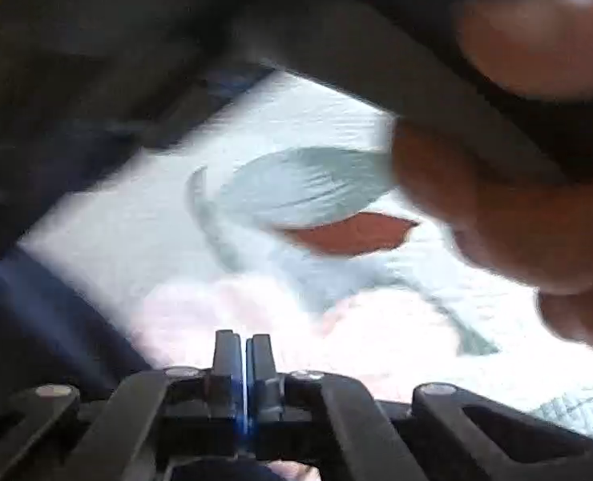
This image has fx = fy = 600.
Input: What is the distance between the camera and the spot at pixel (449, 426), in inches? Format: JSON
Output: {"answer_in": 3.2}
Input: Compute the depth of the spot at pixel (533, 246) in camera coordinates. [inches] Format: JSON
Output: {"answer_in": 3.5}
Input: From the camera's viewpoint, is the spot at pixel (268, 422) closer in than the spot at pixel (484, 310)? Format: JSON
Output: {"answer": true}
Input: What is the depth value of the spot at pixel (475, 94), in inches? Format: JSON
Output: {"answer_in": 3.5}
